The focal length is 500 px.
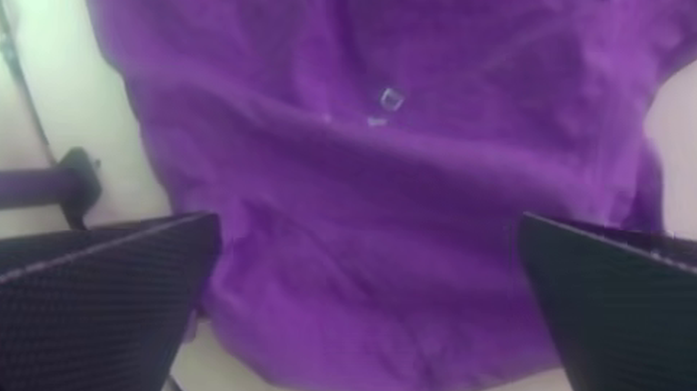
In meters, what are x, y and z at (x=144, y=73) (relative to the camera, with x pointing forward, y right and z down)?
(0.265, -0.119, -0.066)

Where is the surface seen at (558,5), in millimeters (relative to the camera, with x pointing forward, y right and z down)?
(193, 93, -81)

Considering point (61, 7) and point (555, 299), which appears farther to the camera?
point (61, 7)

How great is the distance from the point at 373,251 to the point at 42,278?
19.5 centimetres

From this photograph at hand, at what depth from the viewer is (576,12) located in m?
0.19

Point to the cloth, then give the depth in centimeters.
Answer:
[329,57], 24.5 centimeters

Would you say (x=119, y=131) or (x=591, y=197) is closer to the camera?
(x=591, y=197)

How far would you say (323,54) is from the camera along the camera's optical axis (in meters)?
0.24

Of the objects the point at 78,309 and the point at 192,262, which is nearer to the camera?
the point at 78,309

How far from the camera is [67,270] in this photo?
5.9 centimetres

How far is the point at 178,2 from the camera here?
0.26 m

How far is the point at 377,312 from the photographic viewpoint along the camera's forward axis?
0.834 ft

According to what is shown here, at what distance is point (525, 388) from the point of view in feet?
0.83

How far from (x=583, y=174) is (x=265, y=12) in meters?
0.18

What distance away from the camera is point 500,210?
0.20 m

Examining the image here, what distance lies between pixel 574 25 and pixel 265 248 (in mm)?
188

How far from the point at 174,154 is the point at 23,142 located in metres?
0.22

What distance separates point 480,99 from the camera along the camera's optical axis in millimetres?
221
